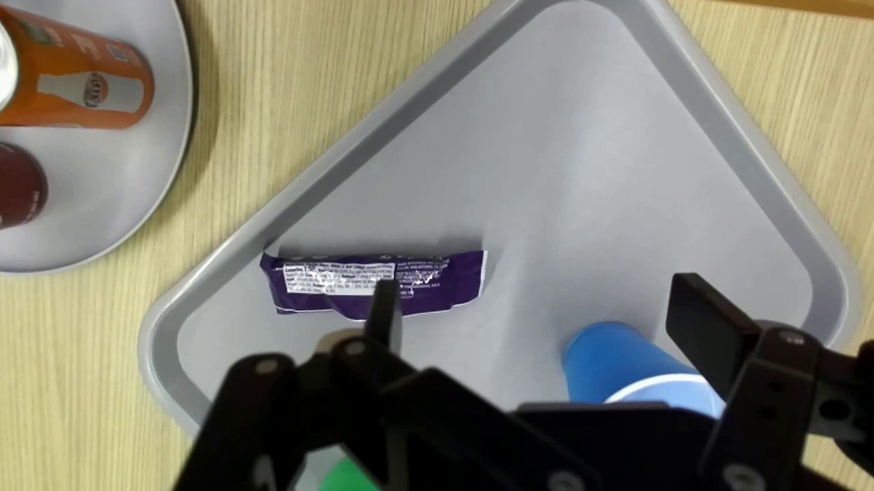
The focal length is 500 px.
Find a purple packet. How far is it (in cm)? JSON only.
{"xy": [369, 269], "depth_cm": 31.9}
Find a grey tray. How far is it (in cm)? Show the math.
Location: (614, 170)
Edge pixels: (202, 261), (777, 154)
Span in the image = sqrt((777 - 202)^2 + (261 - 154)^2) = 585 px
Real span: about 36.9 cm
Distance = focal length * real span / span in the image = 500 * 36.9 / 585 = 31.5 cm
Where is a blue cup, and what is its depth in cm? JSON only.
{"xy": [618, 367], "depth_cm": 26.4}
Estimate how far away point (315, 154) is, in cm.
32.3
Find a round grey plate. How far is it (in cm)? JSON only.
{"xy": [109, 178], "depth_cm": 32.9}
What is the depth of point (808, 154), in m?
0.31
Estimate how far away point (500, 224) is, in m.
0.33
